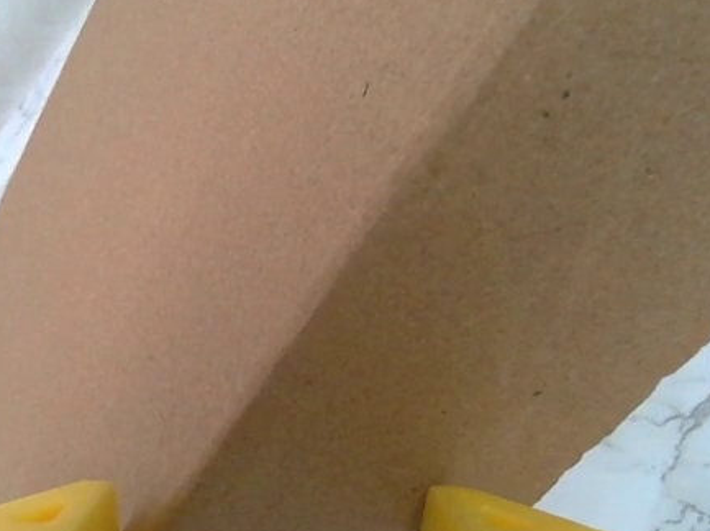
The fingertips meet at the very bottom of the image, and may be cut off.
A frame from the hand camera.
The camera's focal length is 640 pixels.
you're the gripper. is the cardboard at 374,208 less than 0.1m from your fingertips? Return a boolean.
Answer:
true
